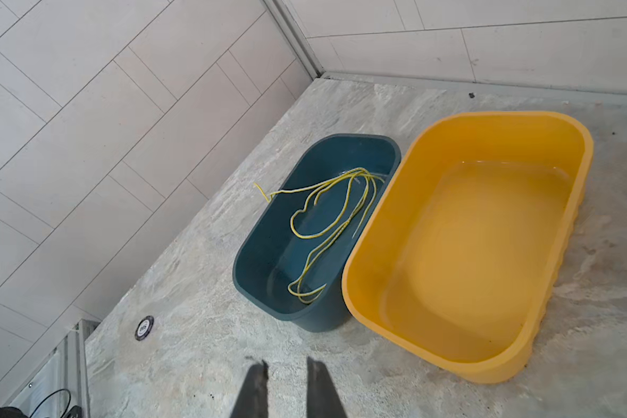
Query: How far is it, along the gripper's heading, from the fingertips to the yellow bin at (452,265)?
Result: About 22.7 cm.
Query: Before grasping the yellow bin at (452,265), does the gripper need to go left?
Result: no
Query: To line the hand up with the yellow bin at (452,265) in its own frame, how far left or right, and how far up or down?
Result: To center the yellow bin at (452,265) on the tool axis, the gripper moves 17.3 cm to the right and 15.0 cm down.
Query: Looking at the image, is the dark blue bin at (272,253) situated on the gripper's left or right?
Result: Left, no doubt.
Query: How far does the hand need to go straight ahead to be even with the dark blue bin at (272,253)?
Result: 34.6 cm.
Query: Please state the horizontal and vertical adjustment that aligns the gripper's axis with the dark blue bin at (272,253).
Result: The gripper should go 1.7 cm to the left and 22.7 cm down.
